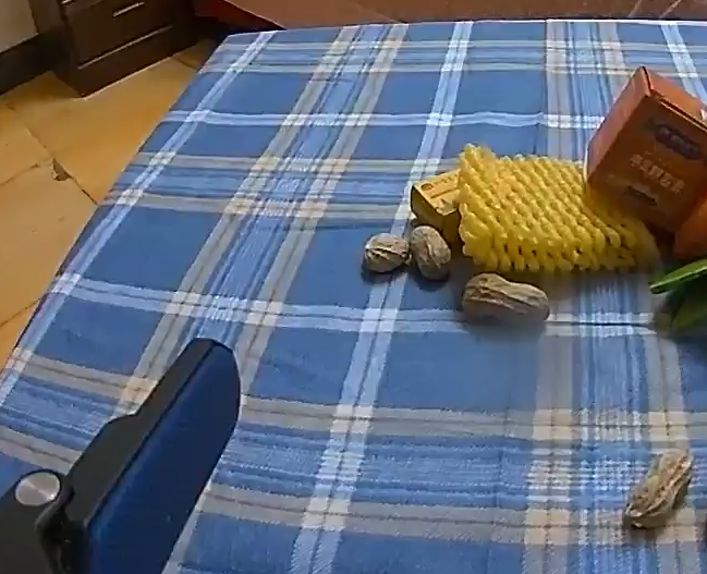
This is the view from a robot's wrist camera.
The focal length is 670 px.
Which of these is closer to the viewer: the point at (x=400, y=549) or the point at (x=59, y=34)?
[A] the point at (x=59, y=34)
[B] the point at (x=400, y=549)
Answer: B
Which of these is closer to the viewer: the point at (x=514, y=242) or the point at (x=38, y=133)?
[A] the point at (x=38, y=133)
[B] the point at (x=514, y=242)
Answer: B
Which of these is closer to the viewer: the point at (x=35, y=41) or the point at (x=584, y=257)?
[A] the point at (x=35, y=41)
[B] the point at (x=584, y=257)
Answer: B
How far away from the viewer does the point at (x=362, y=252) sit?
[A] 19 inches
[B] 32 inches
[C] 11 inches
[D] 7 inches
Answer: C
